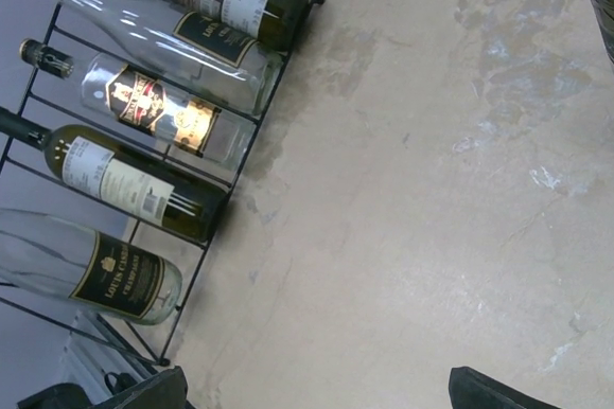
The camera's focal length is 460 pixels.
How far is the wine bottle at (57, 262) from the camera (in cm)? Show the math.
Real span ≈ 7.9 cm
Edges: (47, 296), (71, 222)
Span in the image = √((71 − 47)² + (296 − 222)²) = 78 px
Distance from the camera = focal length × real span / span in the image = 460 × 7.9 / 78 = 46.6 cm
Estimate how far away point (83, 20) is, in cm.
55.1
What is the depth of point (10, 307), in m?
0.729
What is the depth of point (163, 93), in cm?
52.4
